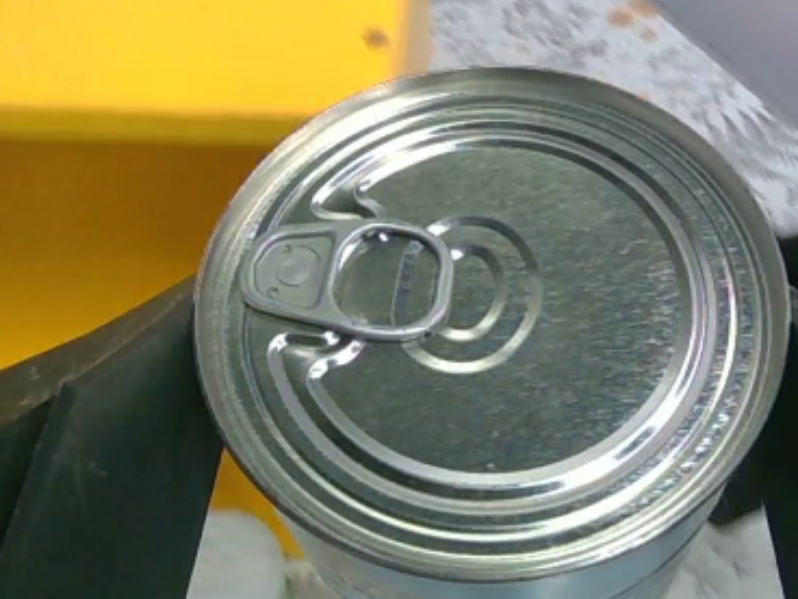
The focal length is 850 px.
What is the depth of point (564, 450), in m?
0.100
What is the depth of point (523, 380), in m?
0.105
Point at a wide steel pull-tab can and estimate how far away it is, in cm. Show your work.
Position in the image: (491, 300)
Endpoints: (290, 518), (746, 187)
Span in pixels = sqrt((746 - 290)**2 + (518 - 187)**2) = 563 px
Physical span ~ 7.5 cm
Depth = focal length * physical span / span in pixels = 850 * 7.5 / 563 = 11.3 cm
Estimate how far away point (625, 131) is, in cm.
12.8
